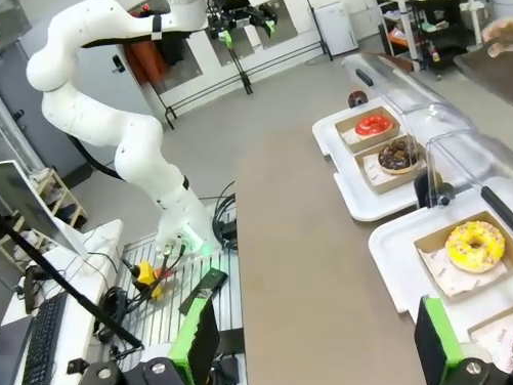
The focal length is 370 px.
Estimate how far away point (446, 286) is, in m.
0.527
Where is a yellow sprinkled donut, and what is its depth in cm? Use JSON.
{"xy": [476, 243], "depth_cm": 55.5}
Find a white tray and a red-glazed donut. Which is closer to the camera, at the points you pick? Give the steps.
White tray: pixel (409, 283), depth ≈ 56.6 cm
Red-glazed donut: pixel (376, 124), depth ≈ 90.0 cm
Depths: 56.6 < 90.0
Closer: white tray
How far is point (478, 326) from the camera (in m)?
0.450
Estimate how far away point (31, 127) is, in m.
3.502
